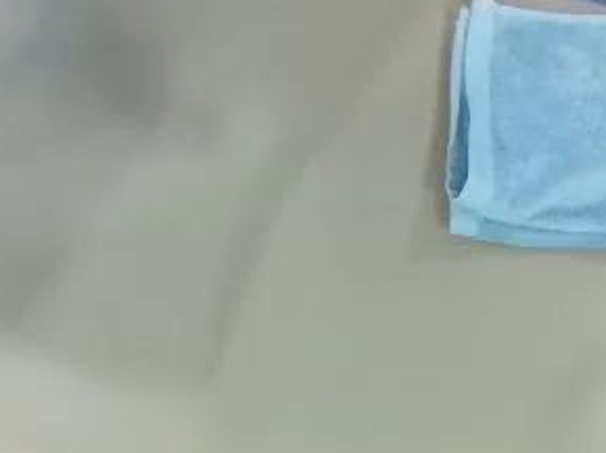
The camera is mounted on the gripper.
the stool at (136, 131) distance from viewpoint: no stool in this image
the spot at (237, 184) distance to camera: 567 millimetres
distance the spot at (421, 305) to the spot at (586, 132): 169 millimetres
